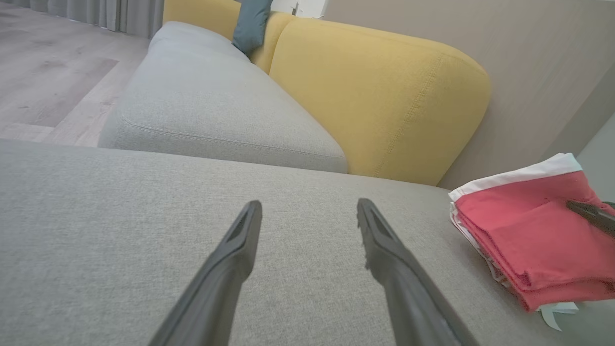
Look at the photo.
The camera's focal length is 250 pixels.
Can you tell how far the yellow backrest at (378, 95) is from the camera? That's 67.9 centimeters.
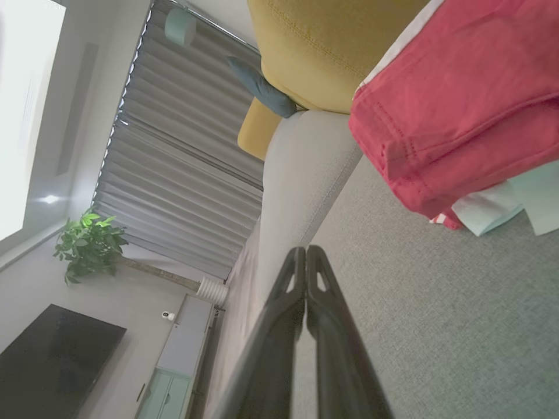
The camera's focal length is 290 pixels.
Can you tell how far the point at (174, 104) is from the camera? That's 367.3 centimeters.
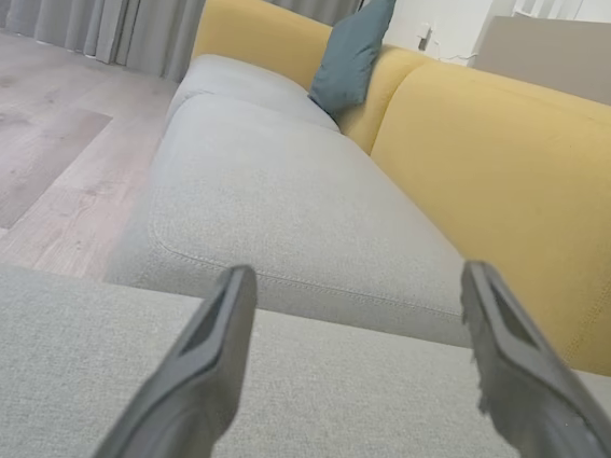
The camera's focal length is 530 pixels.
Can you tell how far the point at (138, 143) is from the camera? That's 211.4 centimeters.
